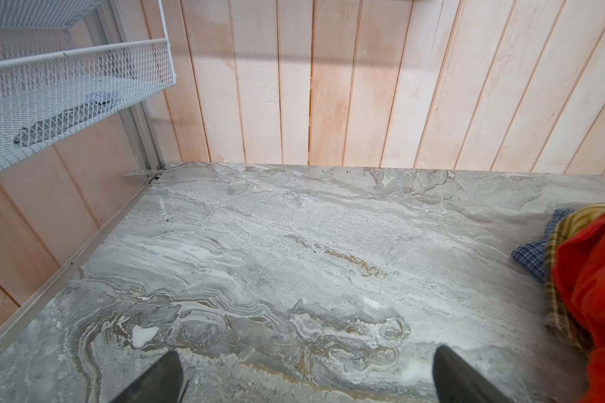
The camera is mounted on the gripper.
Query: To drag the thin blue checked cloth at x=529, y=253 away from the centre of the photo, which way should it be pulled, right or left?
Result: right
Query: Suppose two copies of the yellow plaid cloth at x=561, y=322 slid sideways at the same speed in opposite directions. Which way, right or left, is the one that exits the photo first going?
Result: right
